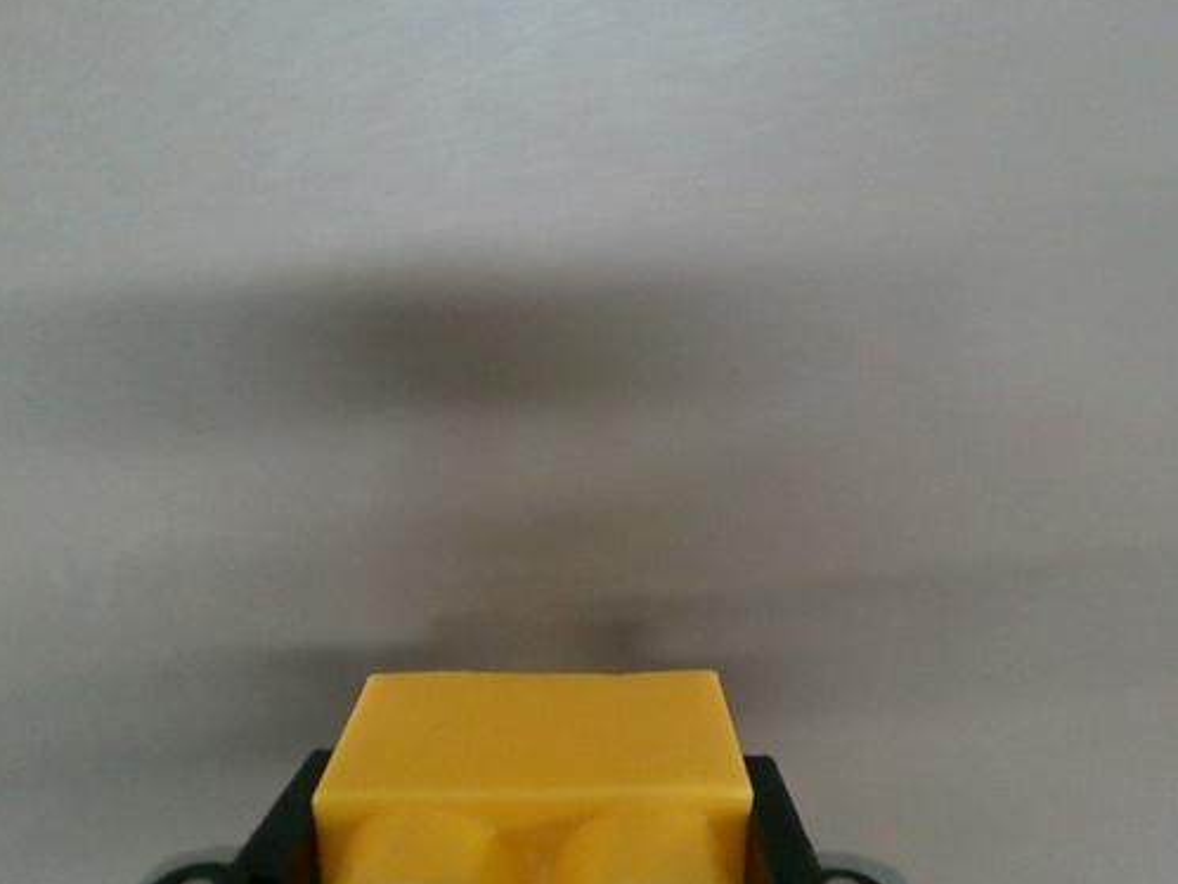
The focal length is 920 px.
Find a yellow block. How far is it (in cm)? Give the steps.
Pixel: (516, 826)
Edges: (320, 837), (743, 837)
Size in pixels = 743 - 320 = 423 px
Physical size ≈ 6.0 cm
Distance = focal length * physical size / size in pixels = 920 * 6.0 / 423 = 13.0 cm
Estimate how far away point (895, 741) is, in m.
0.215
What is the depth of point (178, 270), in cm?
17.1
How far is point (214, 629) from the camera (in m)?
0.191
